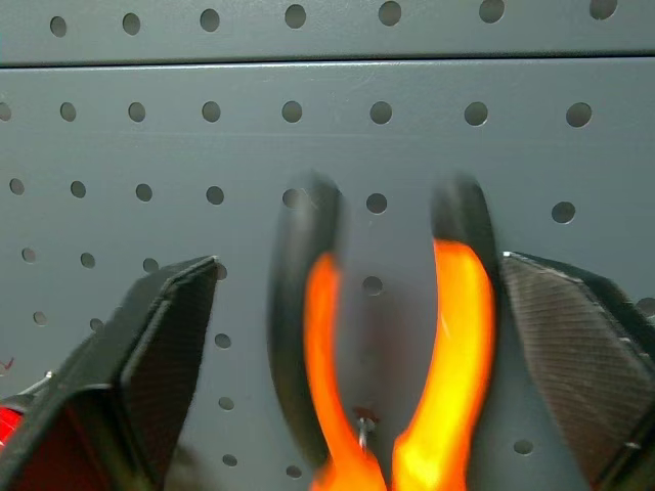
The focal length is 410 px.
- Would you say pixel [190, 51] lies more than 27 centimetres from where the camera is? Yes or no?
- no
- Guess how far pixel [481, 378] is from the lens.
- 11.1 centimetres from the camera.
- Say which is nearer to the lens: pixel [256, 434] or pixel [358, 108].
- Pixel [358, 108].
